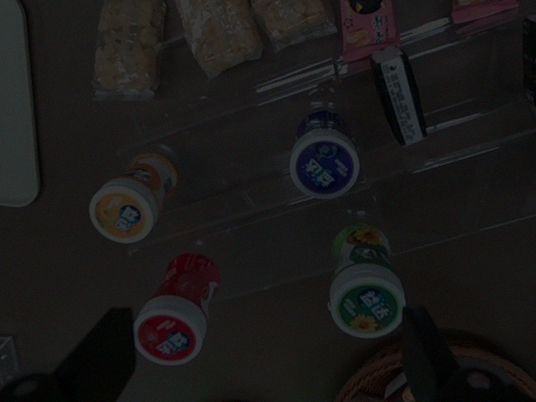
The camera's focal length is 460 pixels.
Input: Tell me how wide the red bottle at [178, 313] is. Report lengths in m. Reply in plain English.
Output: For the red bottle at [178, 313], the width is 0.049 meters.
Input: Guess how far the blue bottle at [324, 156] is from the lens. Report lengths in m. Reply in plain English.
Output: The depth of the blue bottle at [324, 156] is 0.354 meters.
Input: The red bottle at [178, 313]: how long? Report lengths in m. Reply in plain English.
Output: Along its longest axis, the red bottle at [178, 313] measures 0.092 meters.
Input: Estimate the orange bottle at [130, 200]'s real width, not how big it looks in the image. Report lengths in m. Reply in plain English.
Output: The width of the orange bottle at [130, 200] is 0.049 meters.
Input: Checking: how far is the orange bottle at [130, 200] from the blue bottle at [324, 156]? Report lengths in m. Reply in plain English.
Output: As the crow flies, the orange bottle at [130, 200] to the blue bottle at [324, 156] is 0.164 meters.
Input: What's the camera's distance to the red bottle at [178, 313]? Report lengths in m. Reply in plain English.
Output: The distance between the lens and the red bottle at [178, 313] is 0.340 meters.
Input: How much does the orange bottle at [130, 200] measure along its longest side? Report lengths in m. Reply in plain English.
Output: At full length, the orange bottle at [130, 200] measures close to 0.095 meters.
